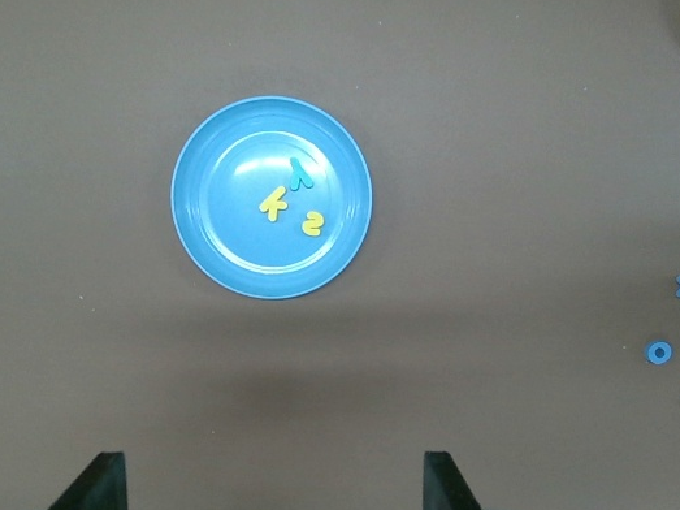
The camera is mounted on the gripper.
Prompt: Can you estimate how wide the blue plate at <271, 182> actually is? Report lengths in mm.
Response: Around 197 millimetres.

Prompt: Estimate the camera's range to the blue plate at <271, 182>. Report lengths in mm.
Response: Around 512 millimetres.

